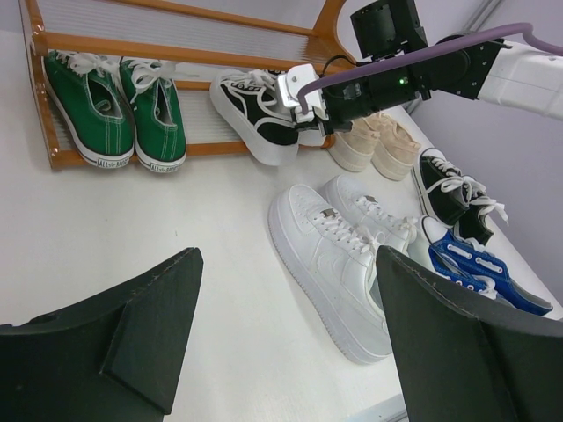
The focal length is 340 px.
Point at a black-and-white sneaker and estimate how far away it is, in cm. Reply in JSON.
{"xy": [243, 96], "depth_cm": 57.4}
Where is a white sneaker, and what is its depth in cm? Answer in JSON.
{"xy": [345, 192], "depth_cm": 56.8}
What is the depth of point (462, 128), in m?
0.940
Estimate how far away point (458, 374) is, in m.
0.076
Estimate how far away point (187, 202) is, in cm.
49.4
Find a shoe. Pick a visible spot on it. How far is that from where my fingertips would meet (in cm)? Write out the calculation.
Where the fingertips would meet: at (288, 255), depth ≈ 14.9 cm
Shoe: at (81, 87), depth ≈ 43.2 cm
Ahead = object depth - fingertip depth = 43.2 - 14.9 = 28.3 cm
Right of the fingertips ≈ -26.1 cm
Down from the fingertips ≈ -17.7 cm
Distance = sqrt(ahead^2 + right^2 + down^2) = sqrt(28.3^2 + (-26.1)^2 + (-17.7)^2) = 42.4 cm
